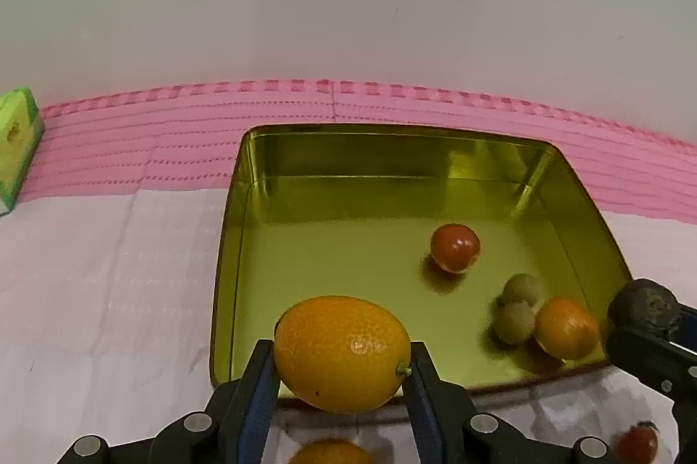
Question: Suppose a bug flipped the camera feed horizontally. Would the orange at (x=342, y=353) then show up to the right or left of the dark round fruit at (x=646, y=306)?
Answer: right

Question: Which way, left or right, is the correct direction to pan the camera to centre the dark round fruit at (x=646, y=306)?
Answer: right

